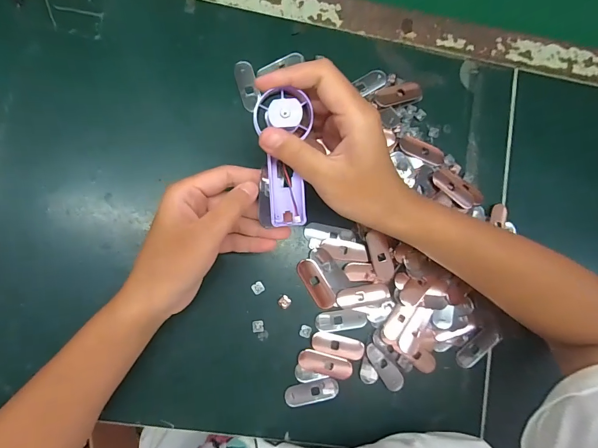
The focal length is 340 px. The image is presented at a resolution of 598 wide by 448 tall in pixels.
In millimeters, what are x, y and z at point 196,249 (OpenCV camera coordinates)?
(-68, 17, 222)

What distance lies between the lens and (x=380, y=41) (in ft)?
1.19

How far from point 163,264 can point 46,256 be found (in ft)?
0.53

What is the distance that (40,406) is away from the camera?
229 mm

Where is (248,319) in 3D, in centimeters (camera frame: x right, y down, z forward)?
(-4.8, 8.8, 31.1)

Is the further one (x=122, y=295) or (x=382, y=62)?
(x=382, y=62)

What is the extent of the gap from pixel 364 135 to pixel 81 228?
10.67 inches

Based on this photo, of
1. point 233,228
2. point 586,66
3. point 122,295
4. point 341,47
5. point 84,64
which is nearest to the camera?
point 122,295

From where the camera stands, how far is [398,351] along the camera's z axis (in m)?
0.34

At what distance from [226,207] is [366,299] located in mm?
170

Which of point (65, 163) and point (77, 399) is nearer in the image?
point (77, 399)

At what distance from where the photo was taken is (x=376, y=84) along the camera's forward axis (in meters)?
0.35

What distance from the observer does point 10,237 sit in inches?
11.14

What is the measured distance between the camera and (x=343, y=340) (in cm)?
33.1

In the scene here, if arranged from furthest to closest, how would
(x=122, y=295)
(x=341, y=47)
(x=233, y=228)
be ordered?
(x=341, y=47) → (x=233, y=228) → (x=122, y=295)

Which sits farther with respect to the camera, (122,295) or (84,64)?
(84,64)

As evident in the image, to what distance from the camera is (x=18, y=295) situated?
279 millimetres

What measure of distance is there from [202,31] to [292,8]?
0.09m

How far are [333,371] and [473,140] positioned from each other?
272mm

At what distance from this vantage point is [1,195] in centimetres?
28.1

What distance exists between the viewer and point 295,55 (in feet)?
1.11

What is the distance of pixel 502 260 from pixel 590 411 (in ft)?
0.38

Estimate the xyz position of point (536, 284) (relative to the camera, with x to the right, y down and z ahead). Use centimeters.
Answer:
(19.2, 5.0, 30.7)
